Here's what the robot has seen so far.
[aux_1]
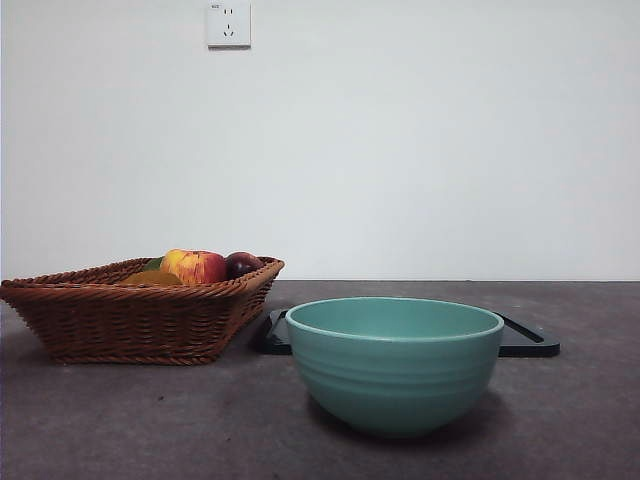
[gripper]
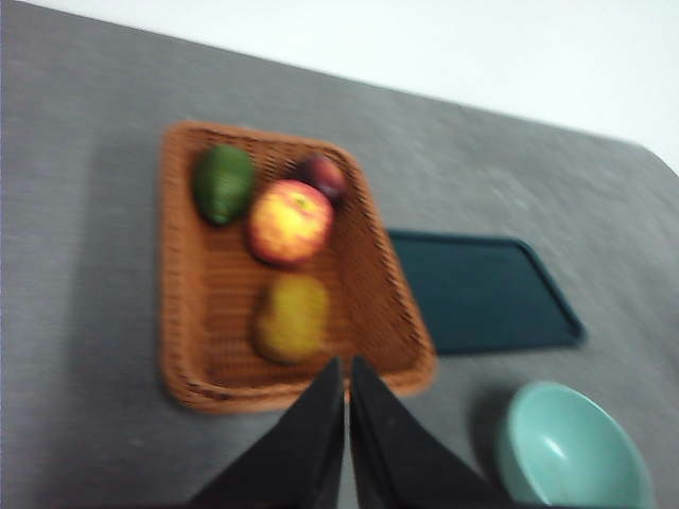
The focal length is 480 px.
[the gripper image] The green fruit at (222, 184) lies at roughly 41.9 cm from the camera.
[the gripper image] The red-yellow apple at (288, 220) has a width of 6.9 cm.
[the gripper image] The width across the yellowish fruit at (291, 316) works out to 5.5 cm.
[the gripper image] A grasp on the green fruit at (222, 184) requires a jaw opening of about 5.4 cm.
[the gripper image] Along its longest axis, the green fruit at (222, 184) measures 7.6 cm.
